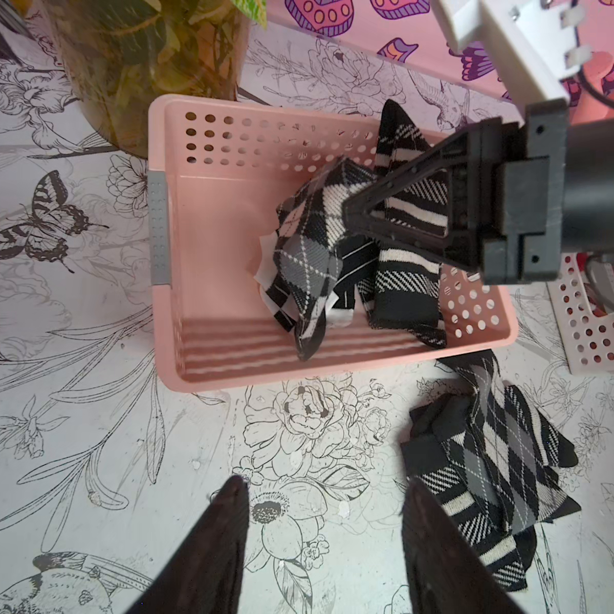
Q: lateral offset of the black-and-white argyle sock at (310, 266) from the end effector's fingertips. Reply in plain English.
=> I'd say 11 mm left.
what's the forward distance to the black-and-white argyle sock at (310, 266) from the fingertips along the tool axis
Reply in plain English.
=> About 145 mm along the axis.
